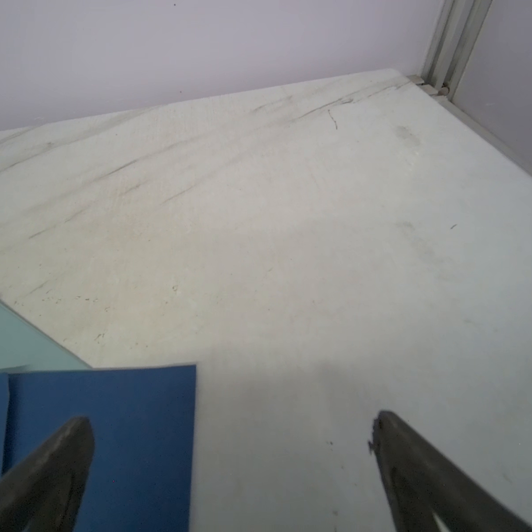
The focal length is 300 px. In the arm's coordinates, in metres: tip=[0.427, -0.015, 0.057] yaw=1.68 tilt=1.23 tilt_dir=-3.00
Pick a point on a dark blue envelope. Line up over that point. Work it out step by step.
Dark blue envelope: pixel (137, 405)
Where the gripper would land: (239, 462)
Error right in the image ≈ -0.049 m
Error up in the image ≈ 0.022 m
Image right, in the arm's axes = (cos(yaw), sin(yaw)) = (cos(1.68), sin(1.68)) = (-0.109, 0.994)
Image up, in the arm's axes = (-sin(yaw), cos(yaw)) = (-0.994, -0.109)
Move = error right × image right + error up × image up = -0.049 × (-0.109, 0.994) + 0.022 × (-0.994, -0.109) = (-0.017, -0.051) m
Goal = tip + move = (0.427, -0.015) + (-0.017, -0.051) = (0.410, -0.066) m
Length of the move = √((-0.017)² + (-0.051)²) = 0.054 m
Lined up before the move (within 0.02 m)? 0.054 ≥ 0.02, so no
